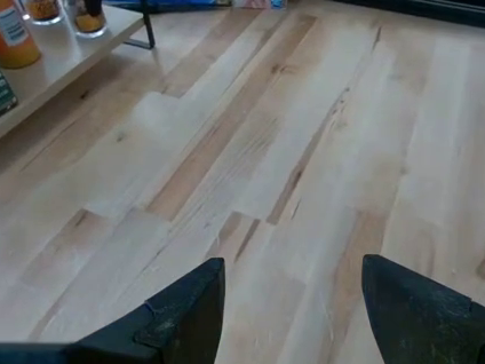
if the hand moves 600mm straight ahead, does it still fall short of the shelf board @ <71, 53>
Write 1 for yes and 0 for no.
0
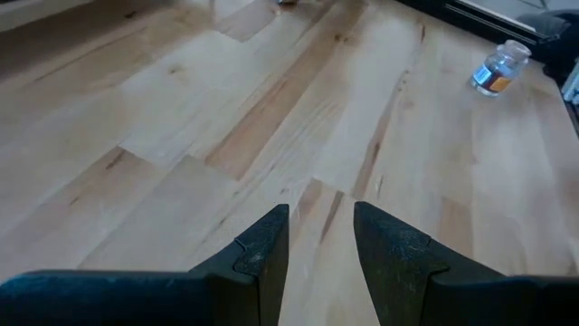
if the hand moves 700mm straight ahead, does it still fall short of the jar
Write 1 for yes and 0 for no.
0
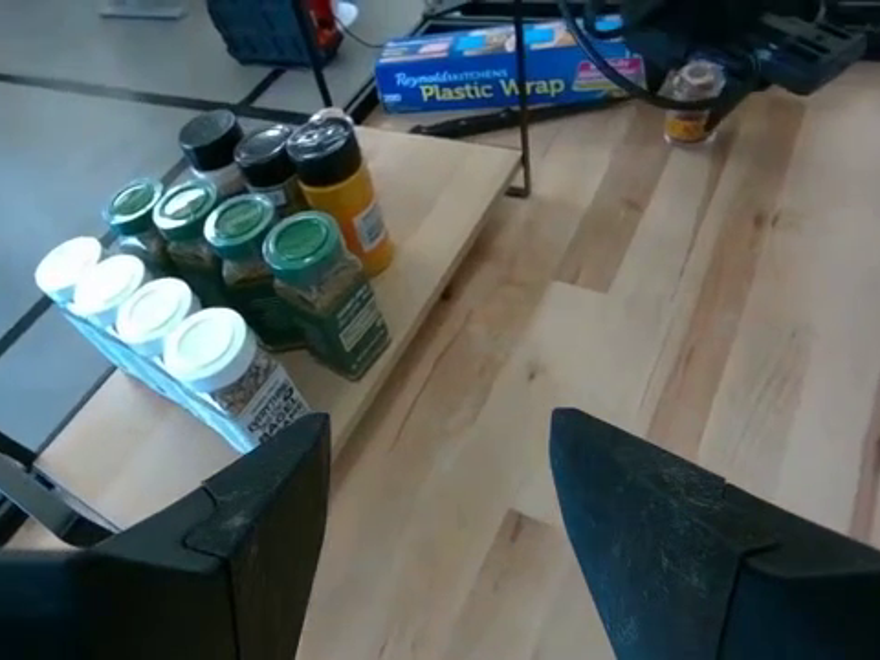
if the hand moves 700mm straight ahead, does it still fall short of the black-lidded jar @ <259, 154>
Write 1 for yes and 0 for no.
0
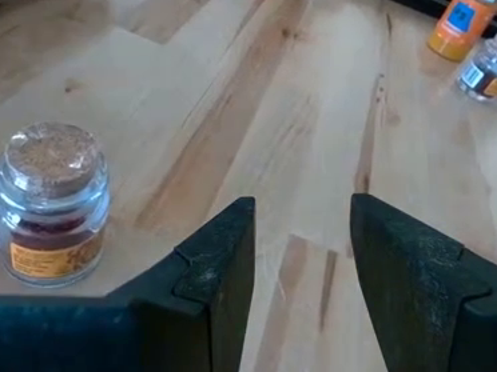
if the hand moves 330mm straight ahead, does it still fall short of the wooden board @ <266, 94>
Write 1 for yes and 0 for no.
0
